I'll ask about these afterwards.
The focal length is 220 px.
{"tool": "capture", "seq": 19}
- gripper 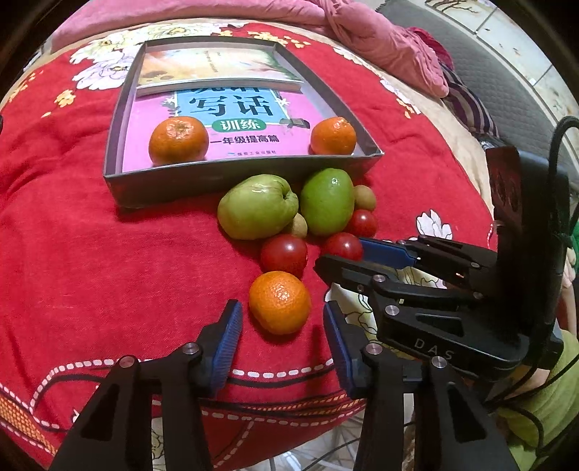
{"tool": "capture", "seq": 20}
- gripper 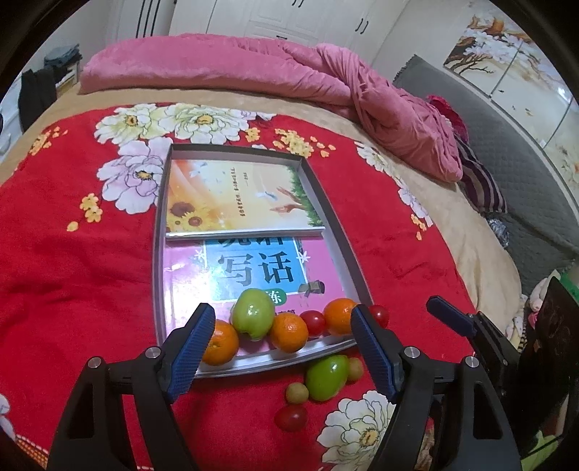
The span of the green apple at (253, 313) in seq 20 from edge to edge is 36 mm.
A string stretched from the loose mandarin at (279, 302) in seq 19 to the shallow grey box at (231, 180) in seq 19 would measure 84 mm.
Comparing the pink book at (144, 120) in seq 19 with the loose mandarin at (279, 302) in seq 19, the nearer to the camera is the loose mandarin.
